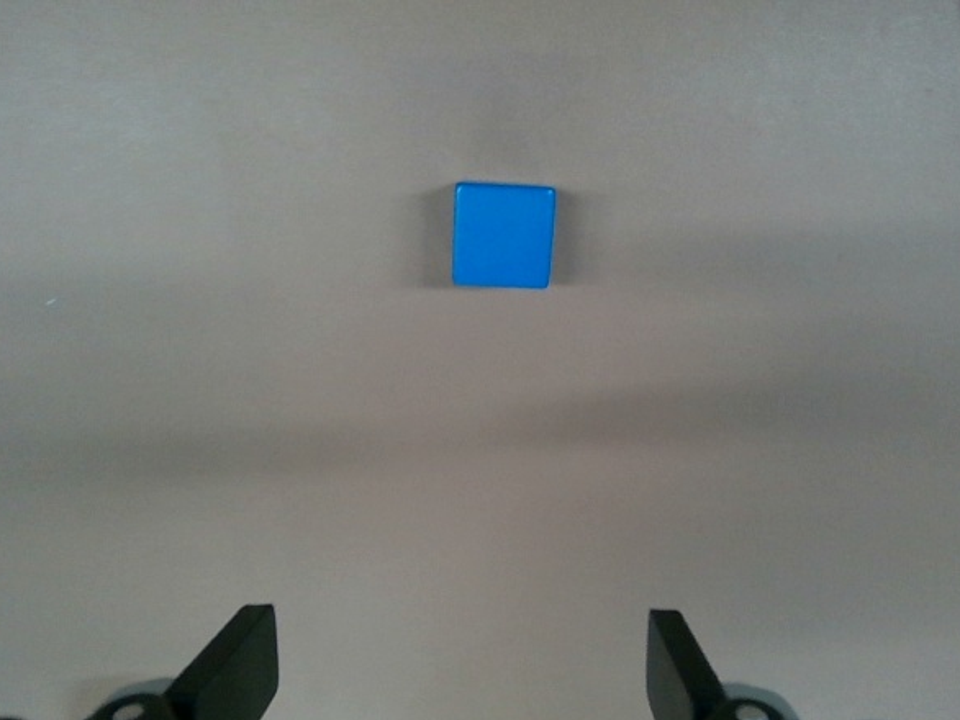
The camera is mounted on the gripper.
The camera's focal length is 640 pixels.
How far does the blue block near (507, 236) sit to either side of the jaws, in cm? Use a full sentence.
Lining my fingers up with the blue block near (507, 236) takes a sideways move of 1.1 centimeters to the right.
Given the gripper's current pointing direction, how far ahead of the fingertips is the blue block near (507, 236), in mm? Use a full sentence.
Moving straight along its axis, the tool tip reaches the level of the blue block near (507, 236) after 163 millimeters.
